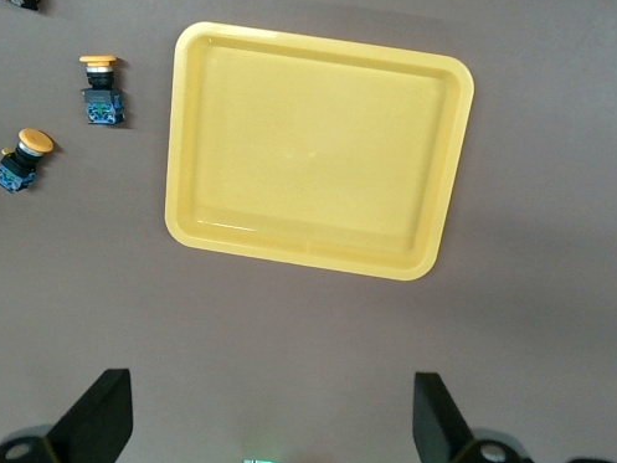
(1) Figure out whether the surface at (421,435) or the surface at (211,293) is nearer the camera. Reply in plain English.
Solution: The surface at (421,435) is closer.
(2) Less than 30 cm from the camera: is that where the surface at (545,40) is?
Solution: no
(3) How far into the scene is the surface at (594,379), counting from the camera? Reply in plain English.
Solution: It's roughly 65.0 cm from the lens.
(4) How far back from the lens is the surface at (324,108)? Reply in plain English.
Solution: About 56.1 cm from the camera.
